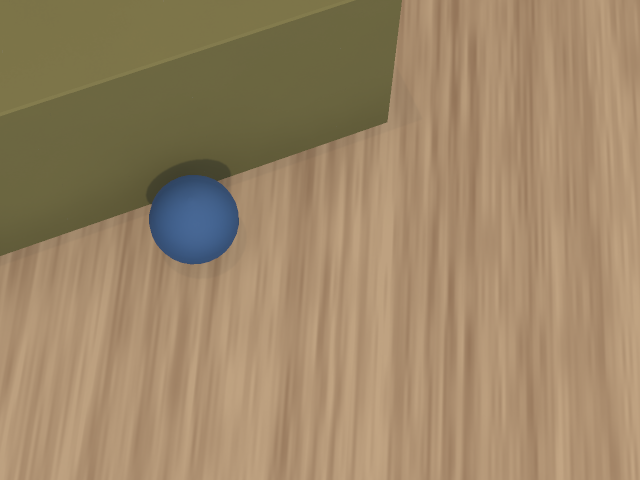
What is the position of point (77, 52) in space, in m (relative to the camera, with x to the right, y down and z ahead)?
(-0.082, -0.063, 0.412)

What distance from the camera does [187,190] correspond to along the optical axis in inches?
18.17

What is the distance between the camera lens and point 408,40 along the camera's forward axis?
1.744ft

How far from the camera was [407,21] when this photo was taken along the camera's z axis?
53.6 cm

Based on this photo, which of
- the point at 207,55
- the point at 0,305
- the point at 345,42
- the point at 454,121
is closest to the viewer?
the point at 207,55

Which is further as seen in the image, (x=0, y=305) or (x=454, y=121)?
(x=454, y=121)

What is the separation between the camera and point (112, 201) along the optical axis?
0.482 m

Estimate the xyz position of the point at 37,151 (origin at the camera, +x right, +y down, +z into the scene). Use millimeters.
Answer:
(-99, -31, 430)

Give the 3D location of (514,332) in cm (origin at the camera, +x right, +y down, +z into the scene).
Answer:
(7.6, 3.6, 47.6)

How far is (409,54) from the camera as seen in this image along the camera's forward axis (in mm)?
529

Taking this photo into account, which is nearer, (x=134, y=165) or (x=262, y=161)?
(x=134, y=165)

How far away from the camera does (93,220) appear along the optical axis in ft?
1.607

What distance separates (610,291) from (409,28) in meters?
0.145

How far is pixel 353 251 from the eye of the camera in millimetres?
489

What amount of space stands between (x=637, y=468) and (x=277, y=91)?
19.4 cm

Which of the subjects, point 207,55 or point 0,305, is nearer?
point 207,55

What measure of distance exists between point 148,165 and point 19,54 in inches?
2.95

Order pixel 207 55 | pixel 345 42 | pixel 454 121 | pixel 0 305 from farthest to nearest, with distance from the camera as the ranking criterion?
pixel 454 121 > pixel 0 305 > pixel 345 42 > pixel 207 55

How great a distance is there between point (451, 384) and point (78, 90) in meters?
0.178

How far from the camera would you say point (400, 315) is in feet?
1.569

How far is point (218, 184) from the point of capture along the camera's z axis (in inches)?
18.52

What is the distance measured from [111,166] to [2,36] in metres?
0.067

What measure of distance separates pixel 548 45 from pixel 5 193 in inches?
9.46
